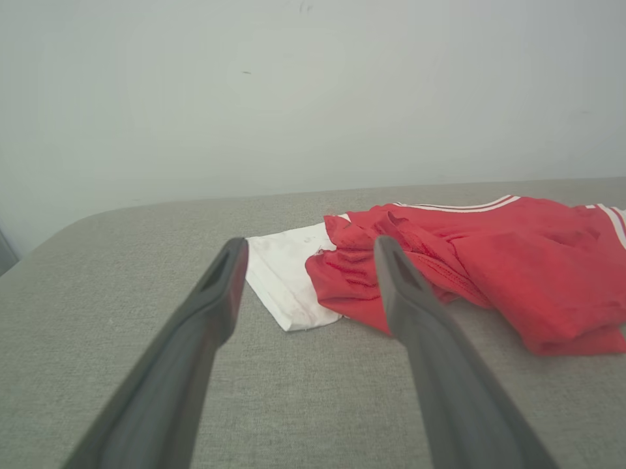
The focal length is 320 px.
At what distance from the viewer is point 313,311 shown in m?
0.260

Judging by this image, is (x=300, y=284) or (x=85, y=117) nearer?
(x=300, y=284)

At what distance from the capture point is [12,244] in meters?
0.724

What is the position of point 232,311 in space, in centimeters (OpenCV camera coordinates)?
(-2.2, 2.1, 8.7)

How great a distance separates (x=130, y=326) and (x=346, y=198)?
0.990 ft

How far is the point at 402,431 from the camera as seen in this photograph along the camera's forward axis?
187 mm

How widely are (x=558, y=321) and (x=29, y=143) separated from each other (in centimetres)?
83.9

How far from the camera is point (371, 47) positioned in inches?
20.54

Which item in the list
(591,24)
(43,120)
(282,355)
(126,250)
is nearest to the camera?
(282,355)

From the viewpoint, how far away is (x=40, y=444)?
0.195m

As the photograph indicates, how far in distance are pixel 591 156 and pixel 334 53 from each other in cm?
57.2

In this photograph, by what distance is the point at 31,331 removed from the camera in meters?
0.274

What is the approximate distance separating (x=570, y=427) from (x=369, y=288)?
0.146 meters

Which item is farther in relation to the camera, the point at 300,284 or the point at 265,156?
the point at 265,156

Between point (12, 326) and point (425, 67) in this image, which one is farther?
point (425, 67)

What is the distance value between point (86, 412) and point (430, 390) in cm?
24.1

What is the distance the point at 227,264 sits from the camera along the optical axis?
0.296 ft

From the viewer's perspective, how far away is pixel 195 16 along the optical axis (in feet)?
1.635

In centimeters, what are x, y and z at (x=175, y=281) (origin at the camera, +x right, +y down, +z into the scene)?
(-13.1, 4.5, 30.9)

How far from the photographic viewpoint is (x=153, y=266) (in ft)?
1.095

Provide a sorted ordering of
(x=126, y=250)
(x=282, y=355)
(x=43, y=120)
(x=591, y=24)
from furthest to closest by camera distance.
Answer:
(x=43, y=120) → (x=591, y=24) → (x=126, y=250) → (x=282, y=355)

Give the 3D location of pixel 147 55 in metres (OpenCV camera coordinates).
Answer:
(-0.280, -0.302, 0.526)

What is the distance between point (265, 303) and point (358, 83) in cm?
44.5
